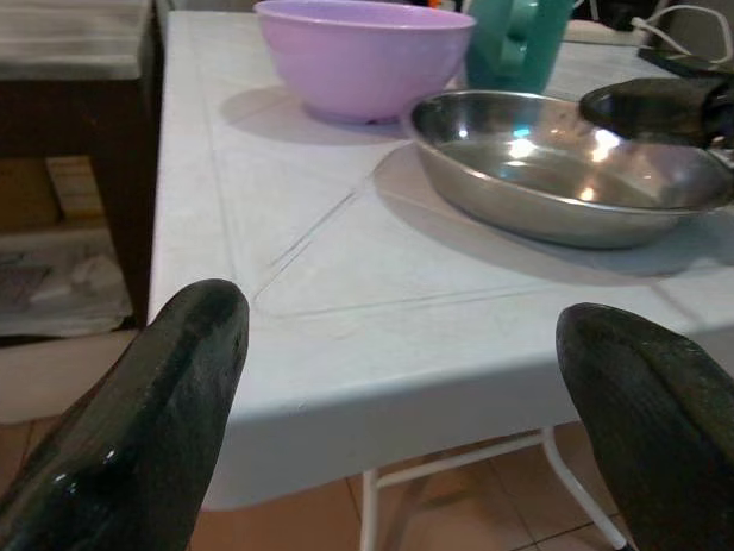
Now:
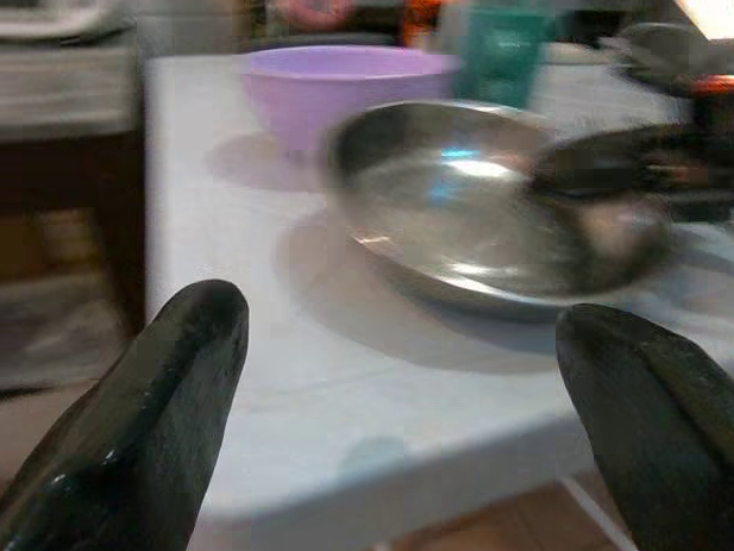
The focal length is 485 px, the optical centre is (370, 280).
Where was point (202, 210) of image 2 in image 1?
[216, 150]
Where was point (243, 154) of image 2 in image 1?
[258, 103]
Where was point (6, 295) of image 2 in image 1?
[13, 245]
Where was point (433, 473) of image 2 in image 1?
[432, 398]
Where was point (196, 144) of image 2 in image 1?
[212, 91]
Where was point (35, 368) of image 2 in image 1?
[39, 317]
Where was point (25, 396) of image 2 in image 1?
[28, 344]
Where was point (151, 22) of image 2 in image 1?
out of view
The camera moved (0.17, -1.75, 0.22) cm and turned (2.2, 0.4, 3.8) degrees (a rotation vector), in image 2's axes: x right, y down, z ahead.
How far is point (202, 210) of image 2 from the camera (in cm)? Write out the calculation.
Match in image 1: (216, 150)
Lens distortion: small
Without the rotation = (216, 150) rotated by (-2.2, -0.4, -3.8) degrees = (206, 180)
Shift in y = 180 - 210 = -30 px
Pixels from centre = 180 - 280 = -100 px
Depth = (focal length * move down - pixels from centre * move ahead) / shift = (485 * (-1.75) - (-100) * 0.22) / (-30) = (-848.75 - (-22)) / (-30) = -826.75 / (-30) = 27.6 cm
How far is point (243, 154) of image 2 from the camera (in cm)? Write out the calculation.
Match in image 1: (258, 103)
Lens distortion: small
Without the rotation = (258, 103) rotated by (-2.2, -0.4, -3.8) degrees = (245, 131)
Shift in y = 131 - 154 = -23 px
Pixels from centre = 131 - 280 = -149 px
Depth = (focal length * move down - pixels from centre * move ahead) / shift = (485 * (-1.75) - (-149) * 0.22) / (-23) = (-848.75 - (-32.78)) / (-23) = -815.97 / (-23) = 35.5 cm
